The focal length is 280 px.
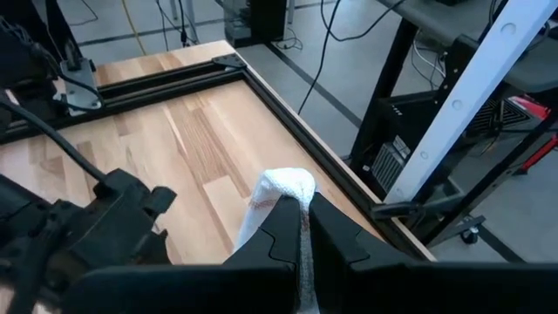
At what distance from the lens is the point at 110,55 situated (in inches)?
92.94

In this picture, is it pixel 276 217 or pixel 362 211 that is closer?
pixel 276 217

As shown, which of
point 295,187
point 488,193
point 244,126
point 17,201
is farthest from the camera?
point 488,193

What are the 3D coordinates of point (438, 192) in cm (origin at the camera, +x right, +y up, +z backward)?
(63.9, -13.6, -111.4)

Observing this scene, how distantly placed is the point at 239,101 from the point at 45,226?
0.44 meters

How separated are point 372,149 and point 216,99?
556 millimetres

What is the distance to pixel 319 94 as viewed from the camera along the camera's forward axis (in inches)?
82.37

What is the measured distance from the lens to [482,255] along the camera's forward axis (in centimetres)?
124.7

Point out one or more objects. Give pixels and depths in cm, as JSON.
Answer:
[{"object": "towel", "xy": [283, 188], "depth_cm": 10.3}]

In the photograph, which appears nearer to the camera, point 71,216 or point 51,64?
point 71,216

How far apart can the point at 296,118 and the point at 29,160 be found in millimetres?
457

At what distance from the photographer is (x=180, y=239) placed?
1.243ft

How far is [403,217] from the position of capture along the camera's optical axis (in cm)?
41.0

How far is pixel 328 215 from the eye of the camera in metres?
0.08

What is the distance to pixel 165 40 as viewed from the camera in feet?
8.31

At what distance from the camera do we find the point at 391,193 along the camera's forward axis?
42.1 cm

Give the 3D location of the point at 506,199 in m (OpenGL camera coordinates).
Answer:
(1.212, -0.218, -1.473)

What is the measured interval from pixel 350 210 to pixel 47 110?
0.54 meters
